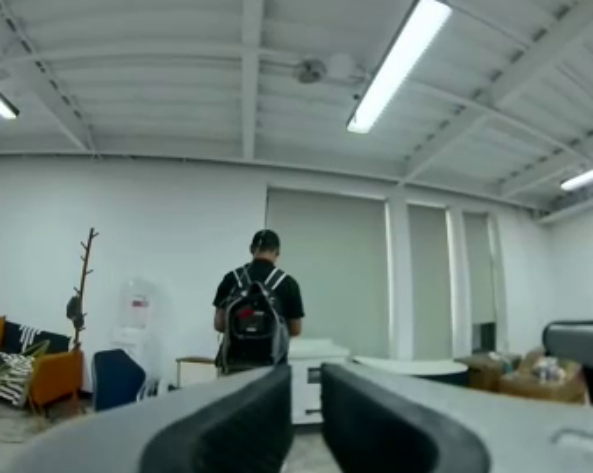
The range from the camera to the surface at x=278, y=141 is 273 centimeters.
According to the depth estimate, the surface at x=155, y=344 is 229 centimeters from the camera.
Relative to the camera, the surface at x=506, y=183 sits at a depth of 318 centimeters.
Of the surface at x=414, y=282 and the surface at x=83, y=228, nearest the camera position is the surface at x=83, y=228.
